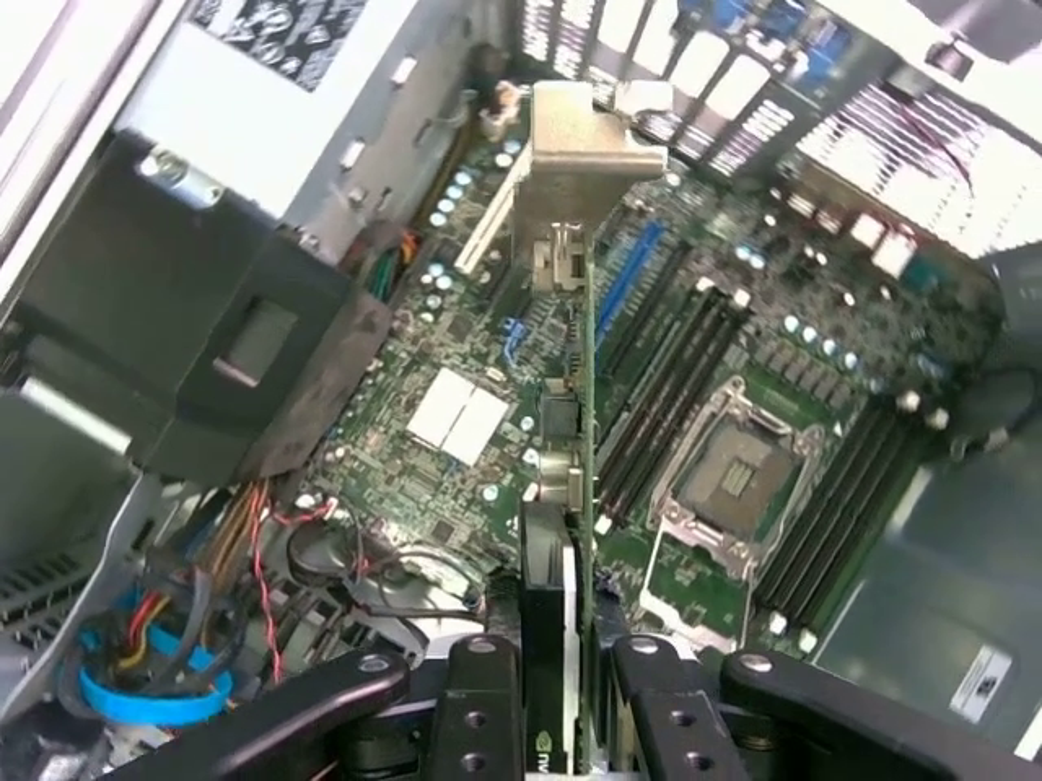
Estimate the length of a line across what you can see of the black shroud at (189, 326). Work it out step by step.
Real span ≈ 9.3 cm
Edge pixels: (119, 429), (266, 216)
Apparent span = √((266 - 119)² + (429 - 216)²) = 259 px
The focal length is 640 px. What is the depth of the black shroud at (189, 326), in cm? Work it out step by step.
Depth = focal length · real span / apparent span = 640 · 9.3 / 259 = 23.0 cm
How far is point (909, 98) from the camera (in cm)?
24.4
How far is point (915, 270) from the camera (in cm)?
36.6
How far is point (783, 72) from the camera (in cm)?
26.4
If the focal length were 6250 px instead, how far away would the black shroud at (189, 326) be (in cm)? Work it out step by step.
Depth = focal length · real span / apparent span = 6250 · 9.3 / 259 = 224.4 cm
